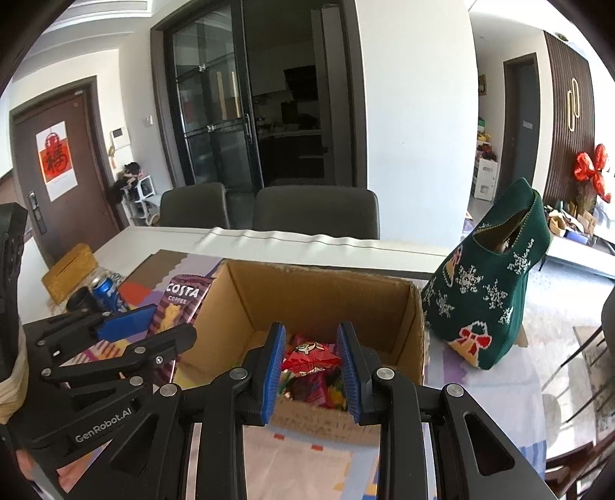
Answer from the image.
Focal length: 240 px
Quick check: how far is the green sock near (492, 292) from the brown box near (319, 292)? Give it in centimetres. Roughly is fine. 22 cm.
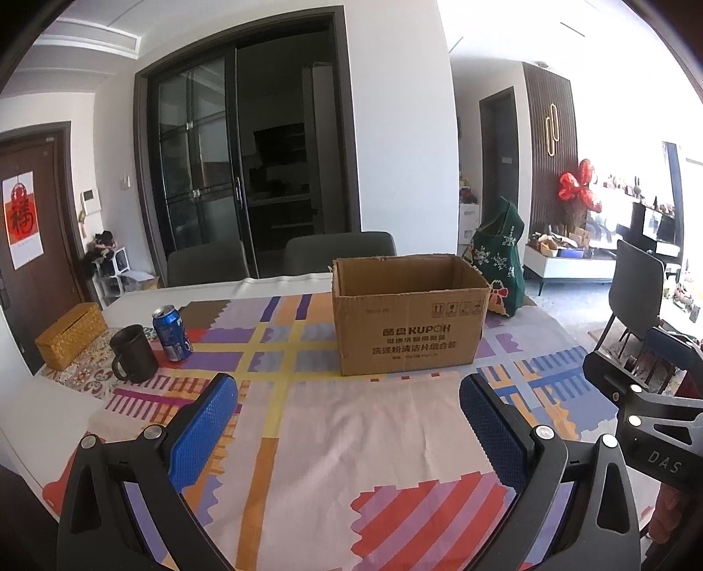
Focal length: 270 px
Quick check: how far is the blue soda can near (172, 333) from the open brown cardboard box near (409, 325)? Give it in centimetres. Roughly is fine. 43 cm.
